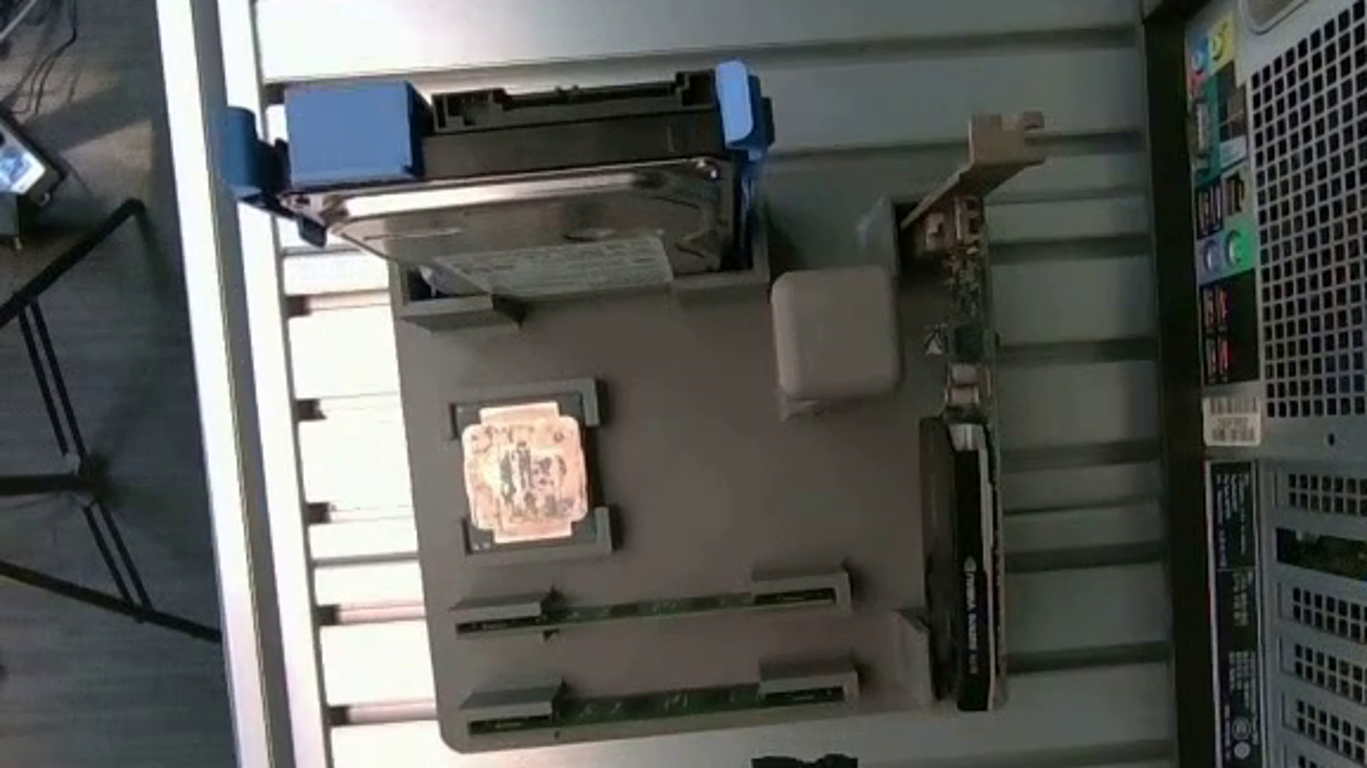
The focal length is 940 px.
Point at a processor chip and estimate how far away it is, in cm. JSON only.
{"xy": [524, 449], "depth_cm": 33.6}
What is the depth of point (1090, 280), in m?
0.358
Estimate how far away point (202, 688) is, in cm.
121.1
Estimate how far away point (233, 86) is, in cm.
34.9
